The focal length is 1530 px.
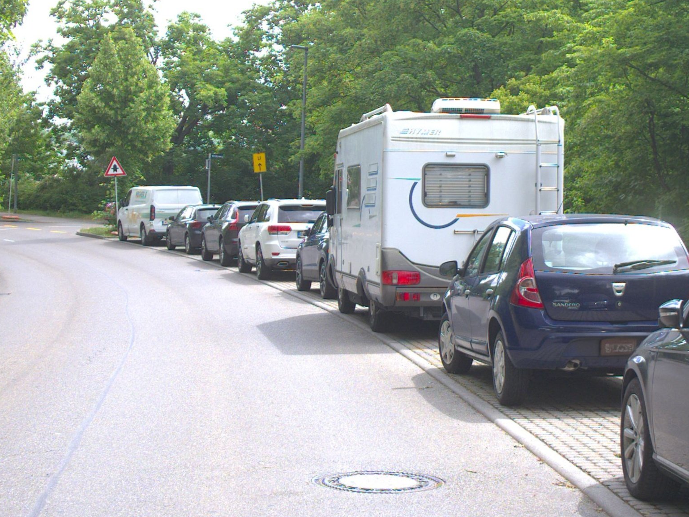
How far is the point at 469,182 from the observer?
1825 centimetres

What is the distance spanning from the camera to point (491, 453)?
10.2 metres

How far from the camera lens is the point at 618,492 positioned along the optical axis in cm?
847

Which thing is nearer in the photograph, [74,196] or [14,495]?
[14,495]

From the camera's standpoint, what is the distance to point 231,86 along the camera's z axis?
75599 millimetres

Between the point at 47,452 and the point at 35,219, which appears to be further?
the point at 35,219

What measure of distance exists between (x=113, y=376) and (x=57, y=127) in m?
62.6

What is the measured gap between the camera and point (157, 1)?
74044 millimetres

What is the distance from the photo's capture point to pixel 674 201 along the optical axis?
25112mm

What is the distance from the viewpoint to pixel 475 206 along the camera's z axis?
18372 mm

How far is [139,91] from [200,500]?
50.3 meters

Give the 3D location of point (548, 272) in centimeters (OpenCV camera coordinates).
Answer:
(160, 11, 1203)

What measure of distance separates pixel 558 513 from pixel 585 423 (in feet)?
11.2

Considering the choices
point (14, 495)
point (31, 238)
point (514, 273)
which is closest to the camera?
point (14, 495)

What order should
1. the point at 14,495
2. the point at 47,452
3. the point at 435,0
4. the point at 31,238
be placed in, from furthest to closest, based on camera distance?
the point at 31,238, the point at 435,0, the point at 47,452, the point at 14,495

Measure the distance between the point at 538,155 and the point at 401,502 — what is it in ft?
33.9

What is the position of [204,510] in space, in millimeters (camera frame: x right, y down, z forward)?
(-739, 1326, 8123)

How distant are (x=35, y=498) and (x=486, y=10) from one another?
3634 cm

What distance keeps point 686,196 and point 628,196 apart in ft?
7.26

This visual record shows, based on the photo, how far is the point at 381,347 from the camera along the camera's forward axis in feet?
60.2

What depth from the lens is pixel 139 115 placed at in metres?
58.1

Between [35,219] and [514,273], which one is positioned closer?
[514,273]

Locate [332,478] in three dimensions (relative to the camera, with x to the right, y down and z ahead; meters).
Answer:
(-0.07, 1.31, 9.24)
